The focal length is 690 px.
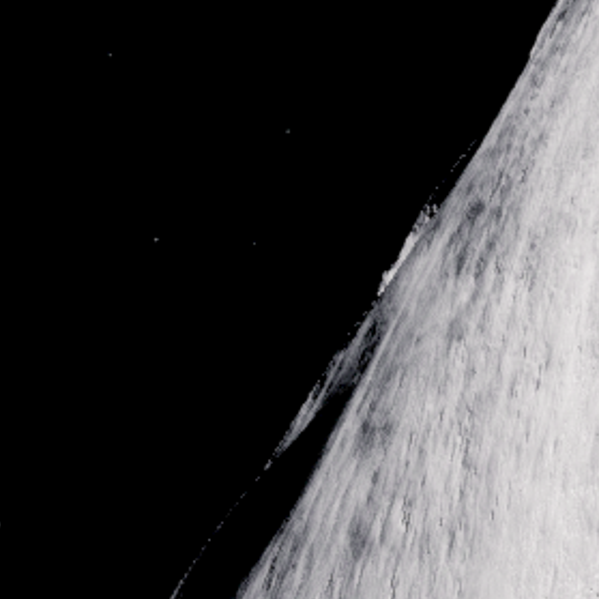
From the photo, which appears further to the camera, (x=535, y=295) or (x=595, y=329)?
(x=535, y=295)

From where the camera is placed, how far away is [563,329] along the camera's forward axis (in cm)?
1567

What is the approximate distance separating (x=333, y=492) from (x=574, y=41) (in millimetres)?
33765

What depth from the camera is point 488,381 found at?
73.2 ft

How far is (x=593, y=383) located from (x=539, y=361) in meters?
4.92

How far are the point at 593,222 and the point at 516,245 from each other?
11310 millimetres

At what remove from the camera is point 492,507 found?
15.9 m

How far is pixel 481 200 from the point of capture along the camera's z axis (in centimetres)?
5232

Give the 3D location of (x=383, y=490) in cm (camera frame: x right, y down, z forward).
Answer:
(430, 980, 3365)

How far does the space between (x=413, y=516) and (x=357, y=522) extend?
11977mm

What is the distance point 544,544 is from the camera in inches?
450

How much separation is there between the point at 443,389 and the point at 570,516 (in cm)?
1963

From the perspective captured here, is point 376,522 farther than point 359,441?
No

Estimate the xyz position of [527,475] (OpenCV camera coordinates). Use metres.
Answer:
(4.81, 3.77, 14.10)

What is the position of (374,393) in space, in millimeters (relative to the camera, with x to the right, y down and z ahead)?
(6302, 8154, 56376)

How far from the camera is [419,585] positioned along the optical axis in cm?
2042

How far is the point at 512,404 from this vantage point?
1792 cm

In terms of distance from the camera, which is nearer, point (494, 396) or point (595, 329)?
point (595, 329)

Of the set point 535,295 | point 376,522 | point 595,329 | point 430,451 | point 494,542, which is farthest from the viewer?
point 376,522

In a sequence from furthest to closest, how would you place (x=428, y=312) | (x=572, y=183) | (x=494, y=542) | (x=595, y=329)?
(x=428, y=312) → (x=572, y=183) → (x=494, y=542) → (x=595, y=329)

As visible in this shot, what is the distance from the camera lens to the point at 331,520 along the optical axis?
45.1 m

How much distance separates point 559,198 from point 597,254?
27.8 feet

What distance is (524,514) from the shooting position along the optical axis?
1329 cm
